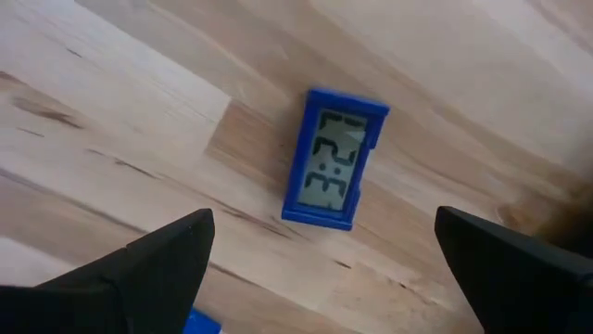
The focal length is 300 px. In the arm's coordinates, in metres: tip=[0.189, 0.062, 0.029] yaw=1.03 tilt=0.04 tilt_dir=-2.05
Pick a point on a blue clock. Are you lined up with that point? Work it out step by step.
Blue clock: at (334, 169)
Going straight down, the gripper lands at: (328, 174)
Offset right in the picture ≈ 0.003 m
Offset up in the picture ≈ 0.002 m
Picture right, in the arm's axes = (cos(yaw), sin(yaw)) = (cos(1.03), sin(1.03)) = (0.515, 0.857)
Picture up, in the arm's axes = (-sin(yaw), cos(yaw)) = (-0.857, 0.515)
Move = offset right × picture right + offset up × picture up = 0.003 × (0.515, 0.857) + 0.002 × (-0.857, 0.515) = (0.000, 0.004) m
Target = tip + move = (0.189, 0.062) + (0.000, 0.004) = (0.189, 0.066) m
Length of the move = √(0.000² + 0.004²) = 0.004 m
Lined up (within 0.02 m)? 0.004 < 0.02, so yes
